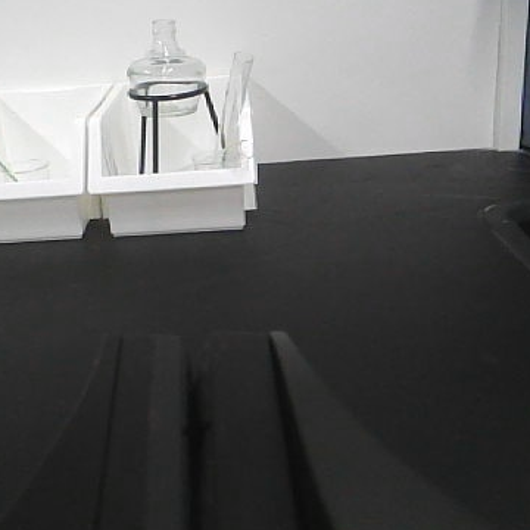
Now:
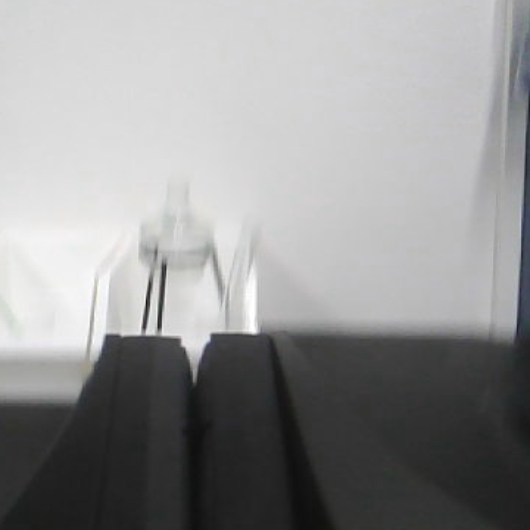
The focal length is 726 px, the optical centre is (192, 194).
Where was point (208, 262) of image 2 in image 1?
[200, 102]
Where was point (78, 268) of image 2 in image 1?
[70, 118]
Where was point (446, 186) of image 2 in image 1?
[447, 6]
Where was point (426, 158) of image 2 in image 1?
out of view
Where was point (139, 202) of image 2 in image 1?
[126, 45]
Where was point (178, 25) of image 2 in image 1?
out of view
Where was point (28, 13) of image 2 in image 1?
out of view
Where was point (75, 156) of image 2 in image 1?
out of view
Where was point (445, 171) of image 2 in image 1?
out of view
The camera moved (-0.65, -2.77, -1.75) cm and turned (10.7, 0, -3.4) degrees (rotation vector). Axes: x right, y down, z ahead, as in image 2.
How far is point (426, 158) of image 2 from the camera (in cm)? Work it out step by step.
Match in image 1: out of view, so can't triangulate
Estimated depth ≈ 85.8 cm
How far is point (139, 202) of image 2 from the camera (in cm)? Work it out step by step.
Match in image 1: (126, 45)
Lens distortion: small
With the camera's turn undone = (126, 45) rotated by (-10.7, 0, 3.4) degrees = (132, 179)
Disparity in y = 179 - 202 = -23 px
Pixels from centre = 179 - 194 = -15 px
Depth = (focal length · move down - pixels from centre · move ahead) / disparity = (726 · (-2.77) - (-15) · (-1.75)) / (-23) = (-2011.02 - 26.25) / (-23) = -2037.27 / (-23) = 88.6 cm
